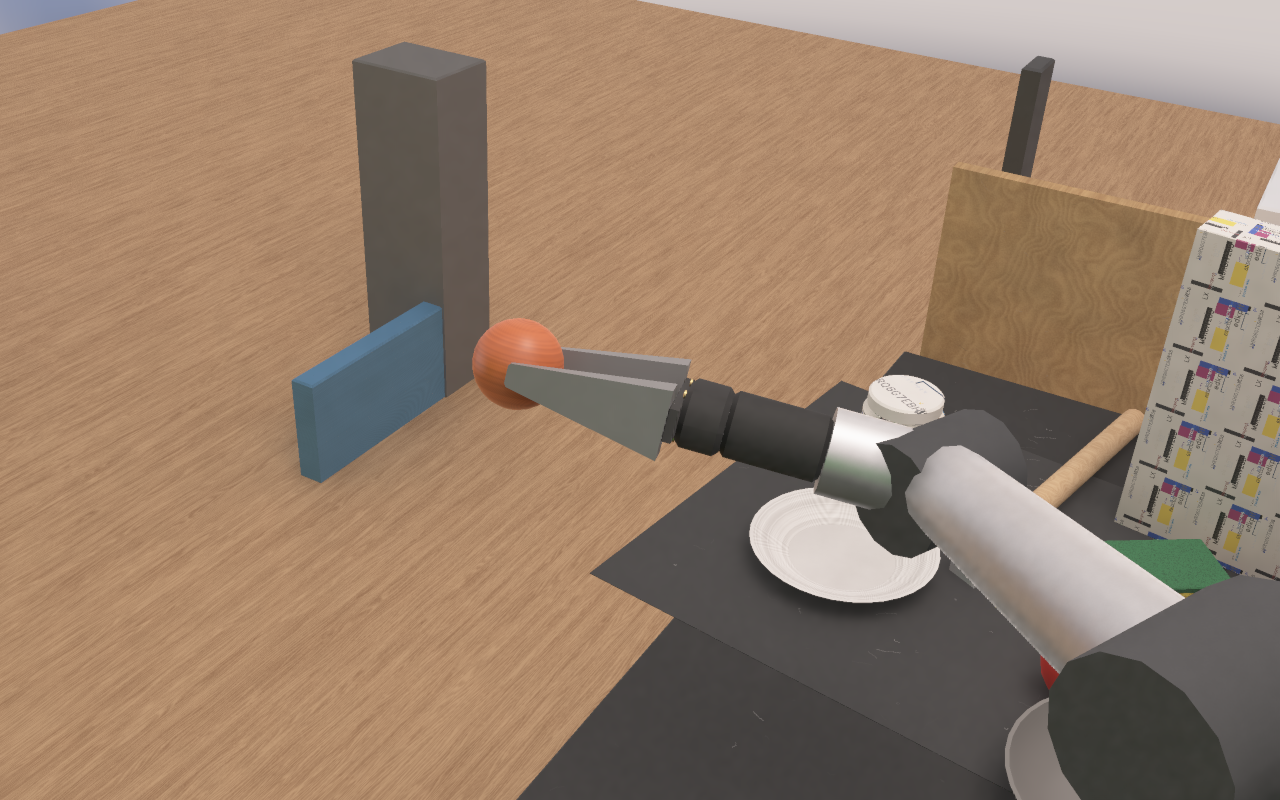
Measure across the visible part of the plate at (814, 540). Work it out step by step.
Physical size ≈ 15.6 cm
Opposite edges: (757, 512), (914, 591)
Apparent size = sqrt((914 - 757)^2 + (591 - 512)^2) = 176 px
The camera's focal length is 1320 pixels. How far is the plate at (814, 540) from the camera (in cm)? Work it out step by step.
Distance = focal length * physical size / apparent size = 1320 * 15.6 / 176 = 117.0 cm
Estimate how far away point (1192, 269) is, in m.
1.08
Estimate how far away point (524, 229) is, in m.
3.80
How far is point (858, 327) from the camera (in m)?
3.37
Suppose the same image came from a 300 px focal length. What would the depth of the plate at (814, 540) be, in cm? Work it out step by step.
Distance = focal length * physical size / apparent size = 300 * 15.6 / 176 = 26.6 cm
